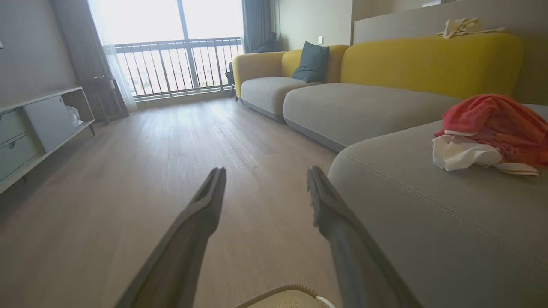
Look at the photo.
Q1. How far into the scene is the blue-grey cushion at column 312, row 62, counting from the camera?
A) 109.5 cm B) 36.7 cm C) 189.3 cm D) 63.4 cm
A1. C) 189.3 cm

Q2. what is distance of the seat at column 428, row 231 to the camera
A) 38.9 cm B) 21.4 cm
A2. A) 38.9 cm

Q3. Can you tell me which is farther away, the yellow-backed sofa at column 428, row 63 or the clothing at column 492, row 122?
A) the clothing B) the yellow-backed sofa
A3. B) the yellow-backed sofa

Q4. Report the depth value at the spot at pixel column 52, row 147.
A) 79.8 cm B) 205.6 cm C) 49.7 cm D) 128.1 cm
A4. D) 128.1 cm

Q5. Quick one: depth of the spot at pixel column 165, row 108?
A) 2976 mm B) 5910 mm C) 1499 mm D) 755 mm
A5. A) 2976 mm

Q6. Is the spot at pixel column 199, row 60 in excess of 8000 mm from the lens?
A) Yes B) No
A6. B) No

